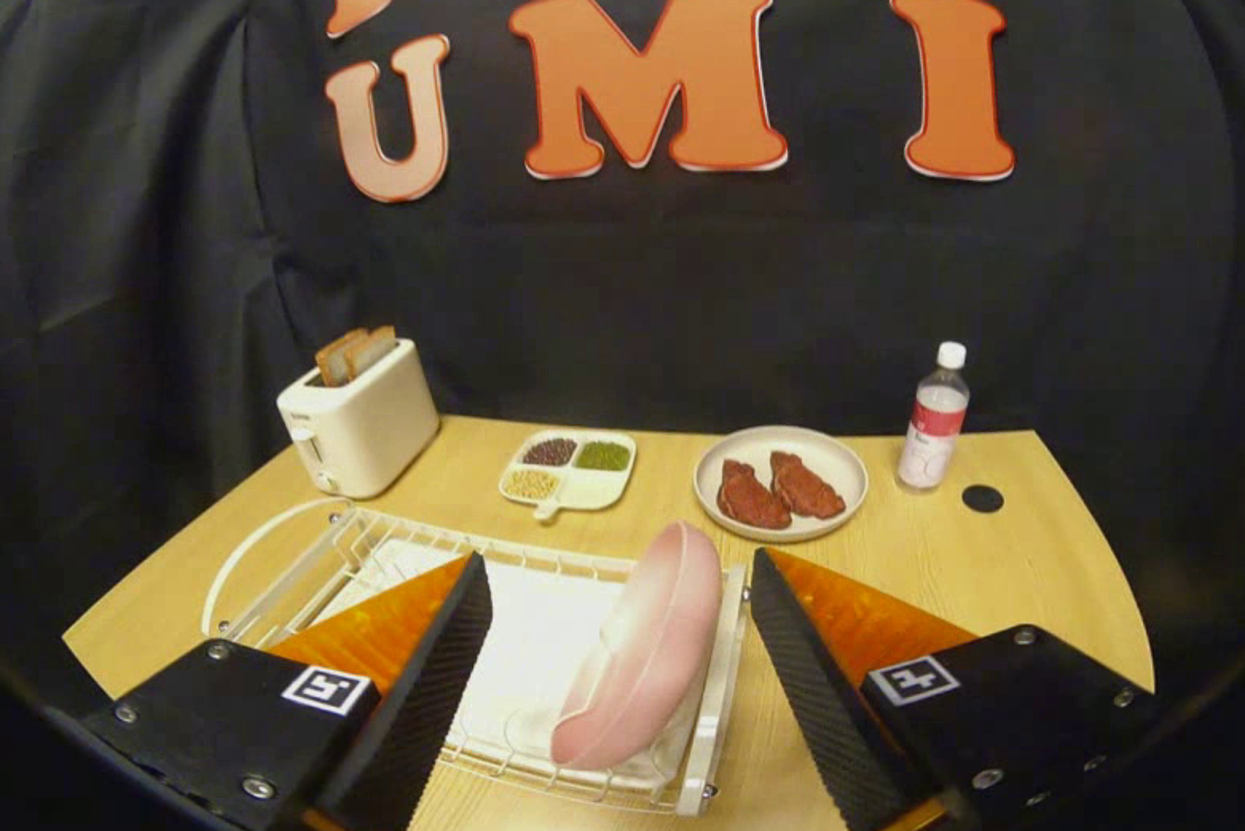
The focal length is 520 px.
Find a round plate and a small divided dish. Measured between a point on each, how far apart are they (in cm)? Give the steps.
Round plate: at (829, 458), depth: about 56.1 cm
Small divided dish: at (553, 487), depth: about 56.7 cm
Difference across the image: about 32.1 cm
Depth difference = 56.7 - 56.1 = 0.6 cm
Distance = sqrt(difference across the image^2 + depth difference^2) = sqrt(32.1^2 + 0.6^2) = 32.1 cm
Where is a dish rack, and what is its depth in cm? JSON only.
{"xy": [377, 551], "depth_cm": 46.6}
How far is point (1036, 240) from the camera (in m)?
0.48
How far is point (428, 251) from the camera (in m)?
0.78
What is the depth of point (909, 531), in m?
0.43
